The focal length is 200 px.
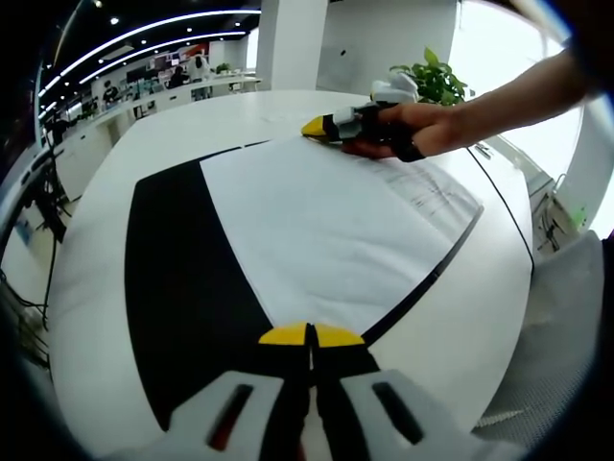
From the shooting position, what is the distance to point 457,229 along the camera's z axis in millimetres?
195

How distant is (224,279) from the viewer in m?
0.139

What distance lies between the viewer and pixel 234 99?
2.126 feet

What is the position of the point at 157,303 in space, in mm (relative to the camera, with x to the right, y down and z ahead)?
(-115, 55, 114)

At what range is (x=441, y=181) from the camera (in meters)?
0.274

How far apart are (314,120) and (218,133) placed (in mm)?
205

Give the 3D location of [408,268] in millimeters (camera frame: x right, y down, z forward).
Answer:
(84, 32, 156)

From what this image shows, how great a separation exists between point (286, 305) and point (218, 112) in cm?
58.9

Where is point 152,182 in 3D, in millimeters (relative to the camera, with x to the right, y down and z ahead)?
(-224, -67, 217)

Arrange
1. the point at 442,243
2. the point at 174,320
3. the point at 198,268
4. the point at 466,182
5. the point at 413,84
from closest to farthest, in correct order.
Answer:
the point at 174,320, the point at 198,268, the point at 442,243, the point at 413,84, the point at 466,182

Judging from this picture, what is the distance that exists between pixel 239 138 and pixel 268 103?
364mm

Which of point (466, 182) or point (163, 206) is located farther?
point (466, 182)

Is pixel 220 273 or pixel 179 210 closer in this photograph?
pixel 220 273

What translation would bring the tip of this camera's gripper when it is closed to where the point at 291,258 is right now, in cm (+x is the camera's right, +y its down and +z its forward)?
(-1.8, -3.6, 4.1)

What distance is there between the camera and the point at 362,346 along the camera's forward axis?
8.3cm

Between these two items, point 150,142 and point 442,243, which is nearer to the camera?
point 442,243

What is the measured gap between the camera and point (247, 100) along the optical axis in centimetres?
62.3

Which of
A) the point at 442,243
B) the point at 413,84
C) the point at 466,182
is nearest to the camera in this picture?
the point at 442,243

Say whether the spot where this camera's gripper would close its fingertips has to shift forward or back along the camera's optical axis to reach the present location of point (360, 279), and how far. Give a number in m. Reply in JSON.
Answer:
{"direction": "forward", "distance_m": 0.032}

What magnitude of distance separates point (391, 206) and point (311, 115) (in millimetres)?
390

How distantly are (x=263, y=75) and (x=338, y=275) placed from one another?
3.067 metres

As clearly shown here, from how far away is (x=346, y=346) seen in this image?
84 millimetres

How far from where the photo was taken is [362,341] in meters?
0.086

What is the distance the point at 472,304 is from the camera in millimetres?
137

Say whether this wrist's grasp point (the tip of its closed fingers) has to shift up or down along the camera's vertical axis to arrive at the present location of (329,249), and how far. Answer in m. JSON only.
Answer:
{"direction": "up", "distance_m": 0.043}

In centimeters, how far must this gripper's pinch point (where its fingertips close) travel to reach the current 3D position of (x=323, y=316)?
1.2

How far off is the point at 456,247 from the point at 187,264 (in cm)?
27.3
